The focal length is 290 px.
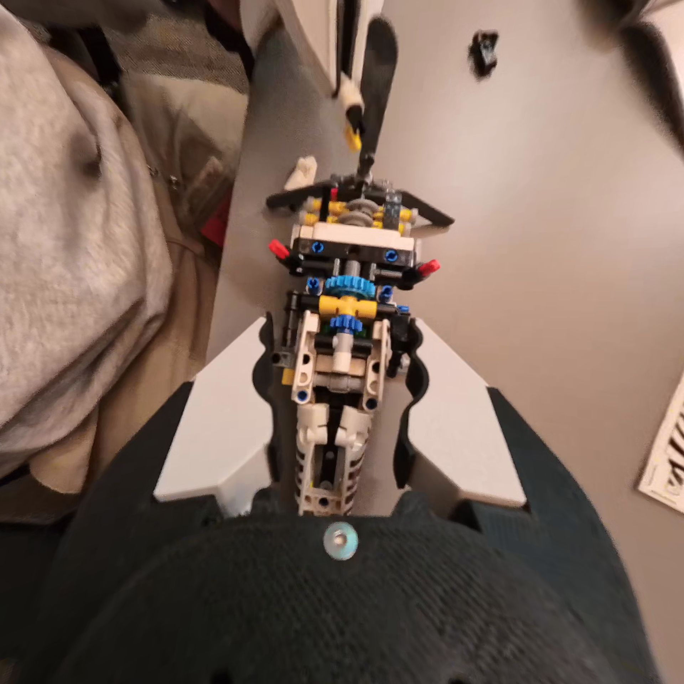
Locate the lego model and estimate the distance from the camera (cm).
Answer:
(351, 296), 12.2 cm

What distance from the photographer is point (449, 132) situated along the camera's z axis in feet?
0.618

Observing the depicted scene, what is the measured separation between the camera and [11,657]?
0.217m

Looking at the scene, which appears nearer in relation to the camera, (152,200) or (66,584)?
(66,584)

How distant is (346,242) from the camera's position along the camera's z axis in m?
0.125

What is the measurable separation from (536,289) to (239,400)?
0.614 feet

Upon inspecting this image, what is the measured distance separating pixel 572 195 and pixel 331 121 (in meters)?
0.164

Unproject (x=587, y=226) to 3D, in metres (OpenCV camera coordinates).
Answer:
(0.156, -0.074, 0.183)

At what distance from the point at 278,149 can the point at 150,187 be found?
110 mm

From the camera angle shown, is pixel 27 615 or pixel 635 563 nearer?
pixel 635 563

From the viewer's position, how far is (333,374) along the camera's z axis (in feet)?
0.404

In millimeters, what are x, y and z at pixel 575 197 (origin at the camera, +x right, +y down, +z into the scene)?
(150, -93, 184)

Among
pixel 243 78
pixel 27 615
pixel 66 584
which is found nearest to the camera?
pixel 66 584

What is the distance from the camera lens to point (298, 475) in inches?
5.10

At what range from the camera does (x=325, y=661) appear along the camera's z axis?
0.125 feet

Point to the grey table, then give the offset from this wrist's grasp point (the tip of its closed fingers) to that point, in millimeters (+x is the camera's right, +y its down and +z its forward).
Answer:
(537, 259), offset (124, -38, 29)

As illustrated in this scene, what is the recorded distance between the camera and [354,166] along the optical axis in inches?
7.38

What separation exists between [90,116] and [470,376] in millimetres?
289

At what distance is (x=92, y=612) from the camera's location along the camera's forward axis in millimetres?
45
